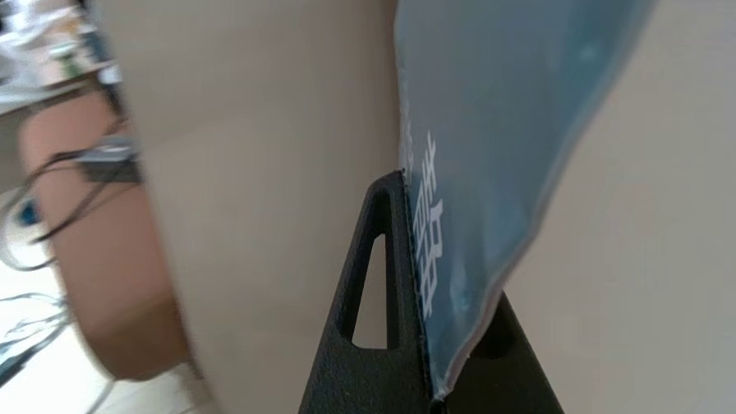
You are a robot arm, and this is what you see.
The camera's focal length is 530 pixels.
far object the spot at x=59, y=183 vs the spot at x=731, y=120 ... spot at x=59, y=183
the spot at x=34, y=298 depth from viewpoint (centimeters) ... 141.8
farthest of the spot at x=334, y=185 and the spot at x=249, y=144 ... spot at x=334, y=185
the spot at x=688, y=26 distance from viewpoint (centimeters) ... 28.1
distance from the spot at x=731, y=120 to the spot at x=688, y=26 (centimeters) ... 5.6
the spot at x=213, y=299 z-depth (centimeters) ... 79.2
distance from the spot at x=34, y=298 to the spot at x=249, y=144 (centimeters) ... 107.7
